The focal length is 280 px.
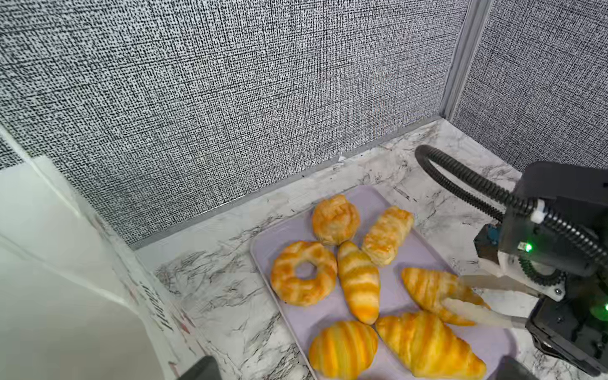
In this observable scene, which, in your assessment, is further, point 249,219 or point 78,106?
point 249,219

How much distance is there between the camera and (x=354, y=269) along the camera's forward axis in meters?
0.420

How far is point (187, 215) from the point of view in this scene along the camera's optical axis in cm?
58.7

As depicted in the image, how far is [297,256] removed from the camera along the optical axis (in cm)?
45.8

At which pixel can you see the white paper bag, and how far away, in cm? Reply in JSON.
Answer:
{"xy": [26, 280], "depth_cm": 25.3}

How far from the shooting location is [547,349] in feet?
0.764

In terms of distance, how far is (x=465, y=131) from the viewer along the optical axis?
77.2cm

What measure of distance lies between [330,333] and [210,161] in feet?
1.163

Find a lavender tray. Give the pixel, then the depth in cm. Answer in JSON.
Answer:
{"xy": [495, 345], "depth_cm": 35.6}

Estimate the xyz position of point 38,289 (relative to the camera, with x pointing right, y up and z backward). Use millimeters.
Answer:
(-206, -76, -261)

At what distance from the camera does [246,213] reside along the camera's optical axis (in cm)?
56.0

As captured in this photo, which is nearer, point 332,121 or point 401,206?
point 401,206

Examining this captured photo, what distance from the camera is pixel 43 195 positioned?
0.752ft

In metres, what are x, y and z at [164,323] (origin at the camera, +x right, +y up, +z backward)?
(-0.101, -0.094, -0.224)

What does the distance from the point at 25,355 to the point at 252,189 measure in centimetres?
39.9

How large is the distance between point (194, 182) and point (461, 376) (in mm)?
519

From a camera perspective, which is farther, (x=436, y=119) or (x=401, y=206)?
(x=436, y=119)

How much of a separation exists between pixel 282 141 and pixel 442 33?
1.477 ft

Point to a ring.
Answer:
[304, 273]

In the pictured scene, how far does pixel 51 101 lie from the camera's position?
408mm
